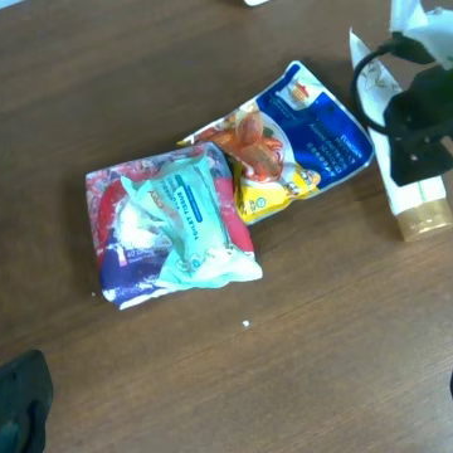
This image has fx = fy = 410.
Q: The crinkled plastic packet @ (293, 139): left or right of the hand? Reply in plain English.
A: From the hand's current position, the crinkled plastic packet @ (293, 139) is to the right.
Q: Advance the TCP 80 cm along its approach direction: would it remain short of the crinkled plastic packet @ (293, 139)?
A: no
